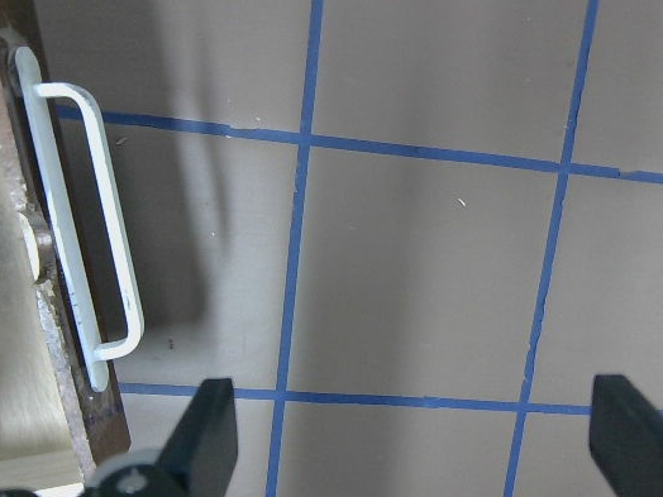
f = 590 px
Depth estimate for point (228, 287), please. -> 530mm
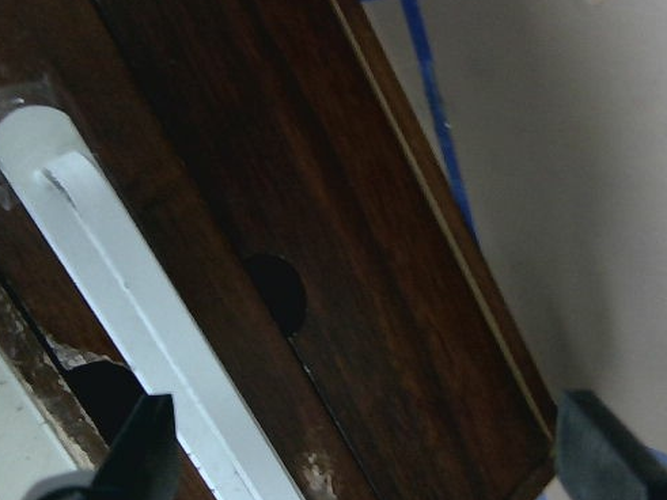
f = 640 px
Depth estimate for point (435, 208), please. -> 312mm
